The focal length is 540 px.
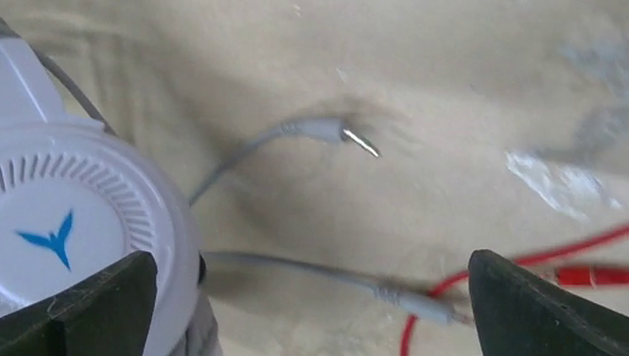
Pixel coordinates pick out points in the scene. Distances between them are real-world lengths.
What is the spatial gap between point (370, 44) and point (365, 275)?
3.90 inches

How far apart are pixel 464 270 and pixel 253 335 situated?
0.131m

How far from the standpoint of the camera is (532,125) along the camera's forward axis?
0.171 m

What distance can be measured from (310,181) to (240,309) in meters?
0.098

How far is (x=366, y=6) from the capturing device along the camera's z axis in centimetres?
18.0

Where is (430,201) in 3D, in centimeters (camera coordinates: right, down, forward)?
(4.4, 0.9, 20.0)

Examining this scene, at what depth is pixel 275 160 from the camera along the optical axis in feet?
0.739

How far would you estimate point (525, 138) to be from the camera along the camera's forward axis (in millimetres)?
174

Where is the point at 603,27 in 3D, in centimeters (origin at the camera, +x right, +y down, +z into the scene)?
(8.2, -4.2, 15.1)

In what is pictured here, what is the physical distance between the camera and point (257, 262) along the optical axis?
10.13 inches

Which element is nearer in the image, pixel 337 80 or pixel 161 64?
pixel 337 80

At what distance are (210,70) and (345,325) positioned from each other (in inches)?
5.15

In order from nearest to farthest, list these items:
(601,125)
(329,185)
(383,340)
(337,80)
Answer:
1. (601,125)
2. (337,80)
3. (329,185)
4. (383,340)

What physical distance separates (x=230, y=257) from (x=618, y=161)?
6.88 inches

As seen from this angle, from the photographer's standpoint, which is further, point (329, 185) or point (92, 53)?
point (92, 53)

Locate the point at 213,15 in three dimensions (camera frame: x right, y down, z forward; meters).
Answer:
(-0.039, -0.062, 0.209)

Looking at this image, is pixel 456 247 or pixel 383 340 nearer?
pixel 456 247

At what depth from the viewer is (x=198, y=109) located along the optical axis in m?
0.233

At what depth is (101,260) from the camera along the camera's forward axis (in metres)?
0.165

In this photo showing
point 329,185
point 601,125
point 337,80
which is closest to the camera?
point 601,125

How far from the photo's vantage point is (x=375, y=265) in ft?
0.740

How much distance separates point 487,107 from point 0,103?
160 millimetres

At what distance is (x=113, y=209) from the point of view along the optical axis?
0.170 meters
